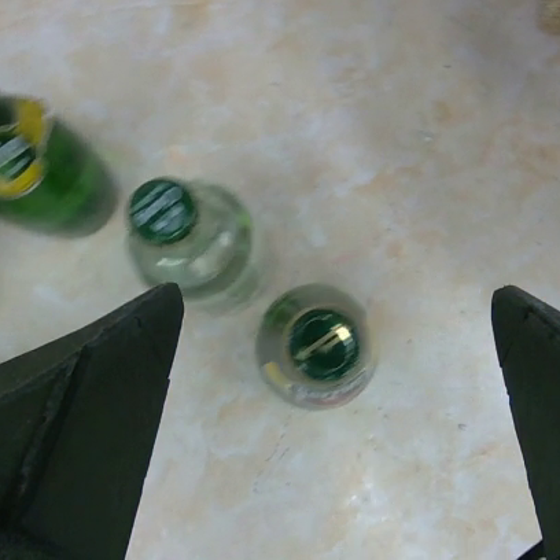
Which way is the green-capped bottle at <315, 349> from the fingertips, left or right, and how far? Report lengths in millimetres.
Something like 7mm left.
Along the approach direction, how far must the gripper still advance to reach the green bottle at <15, 162>? Report lengths in millimetres.
Around 108mm to go.
From the wrist camera, does the green bottle at <15, 162> show up left or right of the gripper?
Left for the green bottle at <15, 162>.
How far away does the green-capped bottle at <315, 349> sit from the point where this was shot? Report lengths in millimetres.
I'd estimate 177mm.
